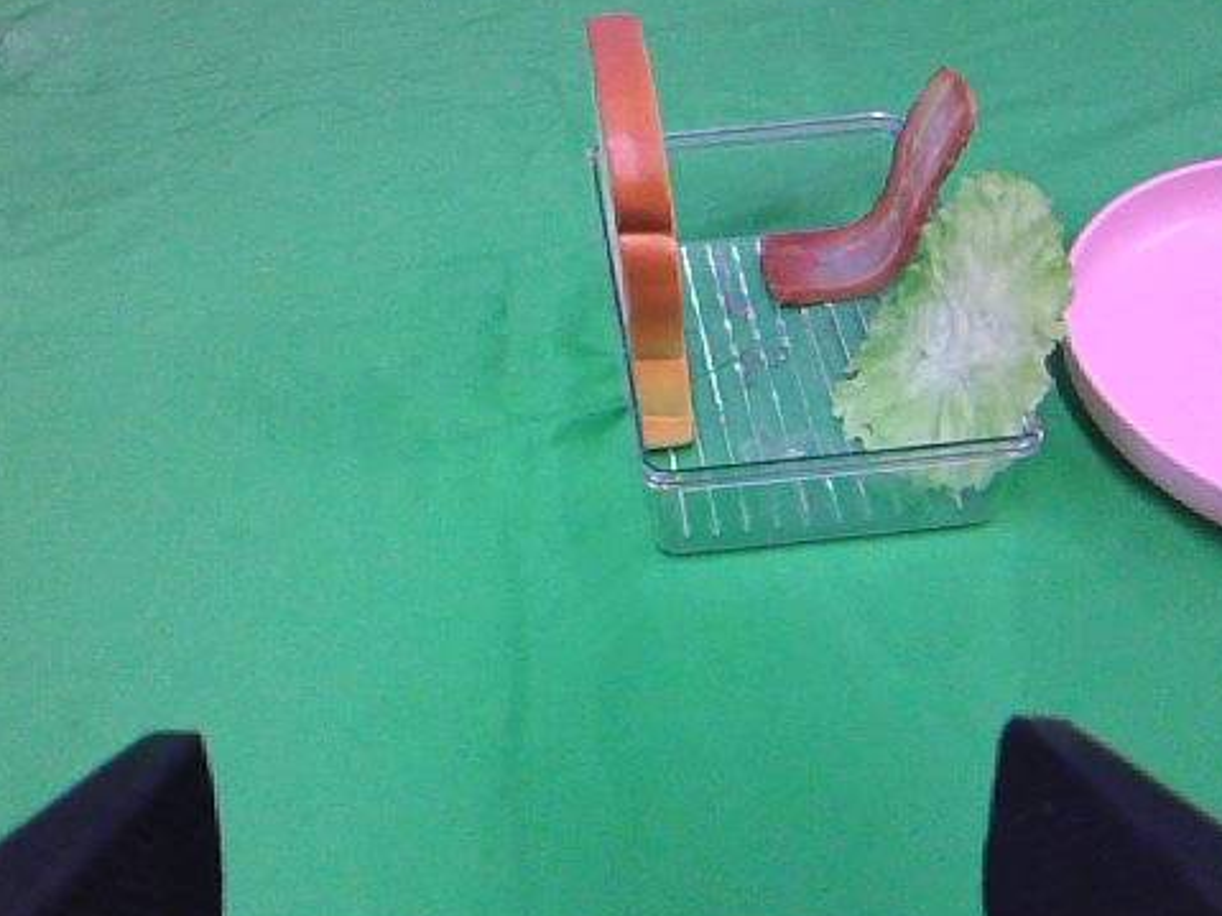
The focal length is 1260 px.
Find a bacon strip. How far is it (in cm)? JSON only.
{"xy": [825, 264], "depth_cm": 54.0}
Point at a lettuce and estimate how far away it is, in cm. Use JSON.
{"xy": [968, 327], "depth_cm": 45.8}
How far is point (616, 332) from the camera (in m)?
0.52
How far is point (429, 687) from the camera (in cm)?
41.5
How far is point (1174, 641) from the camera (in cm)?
41.7
